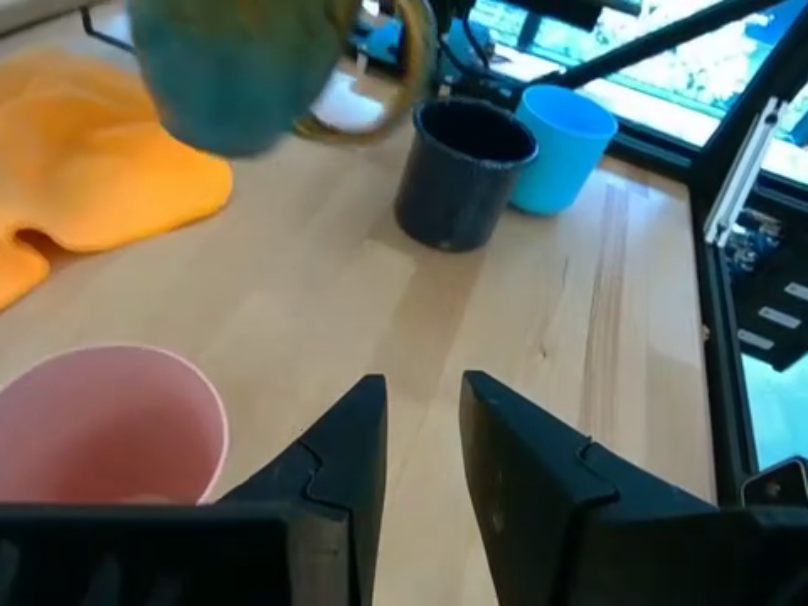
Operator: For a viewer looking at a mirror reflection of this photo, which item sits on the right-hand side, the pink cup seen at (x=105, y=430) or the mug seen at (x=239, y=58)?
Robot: The pink cup.
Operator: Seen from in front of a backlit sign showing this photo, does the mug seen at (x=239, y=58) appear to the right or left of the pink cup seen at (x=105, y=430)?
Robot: Right.
